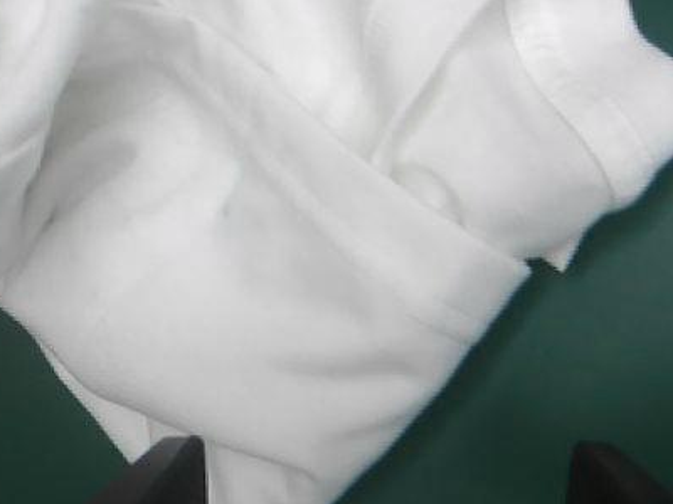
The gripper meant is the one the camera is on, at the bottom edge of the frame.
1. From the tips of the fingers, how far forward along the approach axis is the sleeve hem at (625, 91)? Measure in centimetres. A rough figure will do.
7 cm.
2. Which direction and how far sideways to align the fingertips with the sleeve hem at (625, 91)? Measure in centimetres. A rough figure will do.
Right: 5 cm.
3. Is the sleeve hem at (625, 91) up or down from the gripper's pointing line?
Up.
